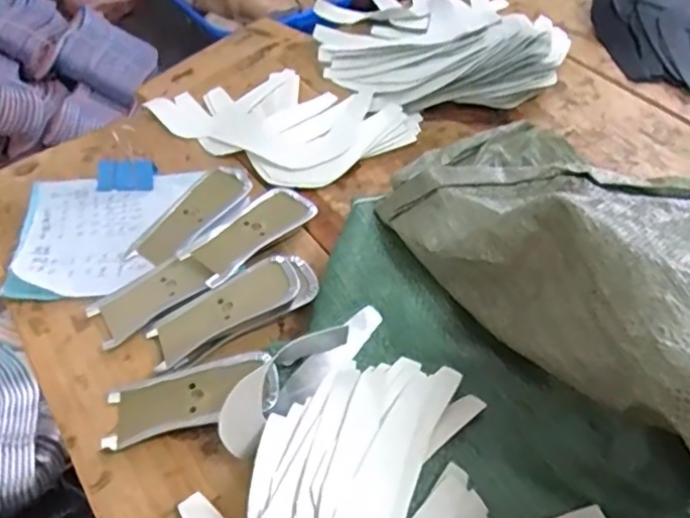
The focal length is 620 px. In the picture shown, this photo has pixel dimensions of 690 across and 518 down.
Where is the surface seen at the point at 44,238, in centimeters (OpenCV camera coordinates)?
(-25.7, -1.8, 52.7)

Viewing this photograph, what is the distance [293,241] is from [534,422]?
23.7 cm

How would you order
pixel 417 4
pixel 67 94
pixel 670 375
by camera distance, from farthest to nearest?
pixel 67 94 → pixel 417 4 → pixel 670 375

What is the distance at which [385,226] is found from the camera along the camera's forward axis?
473 mm

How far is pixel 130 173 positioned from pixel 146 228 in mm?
69

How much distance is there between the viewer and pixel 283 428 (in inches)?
15.04

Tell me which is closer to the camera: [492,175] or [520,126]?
[492,175]

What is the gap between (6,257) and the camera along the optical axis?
51.6 cm

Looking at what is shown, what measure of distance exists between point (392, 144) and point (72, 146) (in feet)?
1.043

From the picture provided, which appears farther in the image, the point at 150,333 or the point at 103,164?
the point at 103,164

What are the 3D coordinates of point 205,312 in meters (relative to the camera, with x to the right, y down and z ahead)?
(-0.102, 0.039, 0.451)

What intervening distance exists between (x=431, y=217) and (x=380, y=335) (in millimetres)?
92

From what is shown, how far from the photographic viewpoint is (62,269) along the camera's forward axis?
1.647 ft

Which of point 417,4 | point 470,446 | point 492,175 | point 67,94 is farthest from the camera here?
point 67,94

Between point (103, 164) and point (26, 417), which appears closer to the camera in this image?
point (103, 164)

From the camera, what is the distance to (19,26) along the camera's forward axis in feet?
5.178

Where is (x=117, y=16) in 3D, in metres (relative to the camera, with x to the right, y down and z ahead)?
(-0.805, -0.857, 2.175)

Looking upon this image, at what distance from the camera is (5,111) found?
1.520 m

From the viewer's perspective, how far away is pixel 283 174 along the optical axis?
56.8 centimetres

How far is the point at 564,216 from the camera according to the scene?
0.365 m

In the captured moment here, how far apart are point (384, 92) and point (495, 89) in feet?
0.362

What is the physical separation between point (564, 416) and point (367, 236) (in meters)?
0.188

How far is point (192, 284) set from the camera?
468 mm
